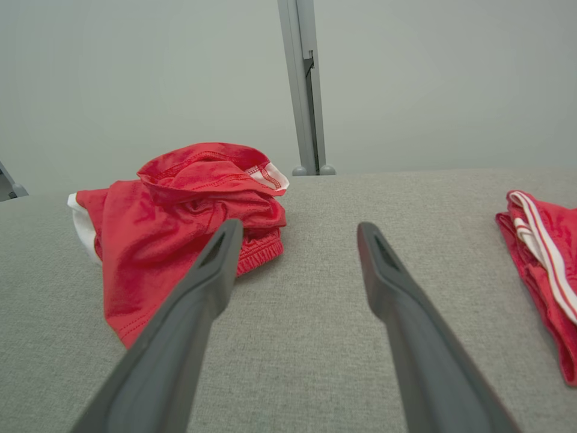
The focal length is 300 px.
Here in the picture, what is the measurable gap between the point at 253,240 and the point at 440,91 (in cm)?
54.9

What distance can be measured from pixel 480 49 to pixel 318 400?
0.655 meters

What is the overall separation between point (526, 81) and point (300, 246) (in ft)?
1.954

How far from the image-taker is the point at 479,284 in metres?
0.224

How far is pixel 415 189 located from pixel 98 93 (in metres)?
0.791

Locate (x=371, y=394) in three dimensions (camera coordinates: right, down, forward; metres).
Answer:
(0.050, 0.107, 0.174)

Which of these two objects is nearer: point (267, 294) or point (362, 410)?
point (362, 410)

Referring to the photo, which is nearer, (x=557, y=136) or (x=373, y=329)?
(x=373, y=329)

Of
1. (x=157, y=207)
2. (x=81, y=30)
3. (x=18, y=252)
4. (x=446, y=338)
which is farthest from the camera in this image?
(x=81, y=30)

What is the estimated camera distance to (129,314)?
0.222 metres

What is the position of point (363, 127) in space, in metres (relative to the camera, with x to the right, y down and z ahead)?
(0.171, -0.202, 0.657)

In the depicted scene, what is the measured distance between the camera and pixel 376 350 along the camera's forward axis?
194mm

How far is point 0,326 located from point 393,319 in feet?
1.162

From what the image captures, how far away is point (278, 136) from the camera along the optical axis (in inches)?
27.96

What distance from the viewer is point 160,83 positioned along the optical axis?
27.44 inches

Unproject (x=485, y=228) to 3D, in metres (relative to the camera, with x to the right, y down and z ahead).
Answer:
(0.192, 0.011, 0.277)

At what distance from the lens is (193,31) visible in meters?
0.619

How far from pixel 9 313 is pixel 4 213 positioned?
34.6 cm

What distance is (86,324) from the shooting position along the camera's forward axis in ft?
0.828

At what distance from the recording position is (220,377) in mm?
197

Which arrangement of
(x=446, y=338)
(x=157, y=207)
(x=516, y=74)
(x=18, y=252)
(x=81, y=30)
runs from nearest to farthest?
(x=446, y=338) < (x=157, y=207) < (x=18, y=252) < (x=516, y=74) < (x=81, y=30)

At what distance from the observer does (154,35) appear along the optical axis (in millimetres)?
640

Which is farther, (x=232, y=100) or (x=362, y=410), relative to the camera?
(x=232, y=100)
